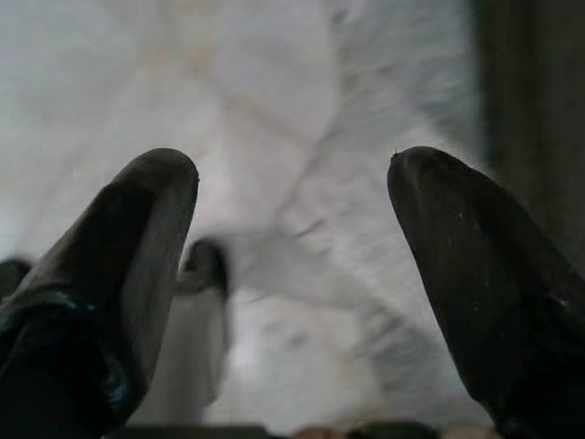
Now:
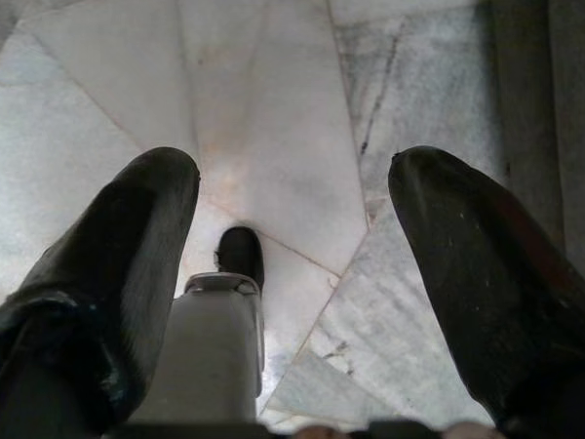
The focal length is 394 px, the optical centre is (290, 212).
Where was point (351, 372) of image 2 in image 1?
[328, 250]
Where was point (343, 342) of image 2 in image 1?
[321, 219]
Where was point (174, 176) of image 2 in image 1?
on the gripper
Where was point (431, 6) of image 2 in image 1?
out of view
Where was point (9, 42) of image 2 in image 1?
out of view
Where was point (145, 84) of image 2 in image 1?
out of view
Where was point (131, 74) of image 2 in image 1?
out of view
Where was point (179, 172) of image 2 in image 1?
on the gripper
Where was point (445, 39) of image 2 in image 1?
out of view
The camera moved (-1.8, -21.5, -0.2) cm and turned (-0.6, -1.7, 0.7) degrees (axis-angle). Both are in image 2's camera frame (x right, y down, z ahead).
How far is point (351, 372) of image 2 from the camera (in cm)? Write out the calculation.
In image 1: (328, 250)
Lens distortion: small
With the camera's turn undone = (328, 250) rotated by (0.6, 1.7, -0.7) degrees = (340, 245)
Disparity in y = 245 − 372 = -127 px
Pixels from centre = 245 − 212 = 33 px
Depth = (focal length × move down − pixels from centre × move ahead) ÷ disparity = (394 × (-21.5) − 33 × (-0.2)) ÷ (-127) = (-8471 − (-6.6)) ÷ (-127) = -8464.4 ÷ (-127) = 66.6 cm
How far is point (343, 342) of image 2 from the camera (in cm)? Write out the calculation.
In image 1: (321, 219)
Lens distortion: small
With the camera's turn undone = (321, 219) rotated by (0.6, 1.7, -0.7) degrees = (333, 214)
Disparity in y = 214 − 342 = -128 px
Pixels from centre = 214 − 212 = 2 px
Depth = (focal length × move down − pixels from centre × move ahead) ÷ disparity = (394 × (-21.5) − 2 × (-0.2)) ÷ (-128) = (-8471 − (-0.4)) ÷ (-128) = -8470.6 ÷ (-128) = 66.2 cm
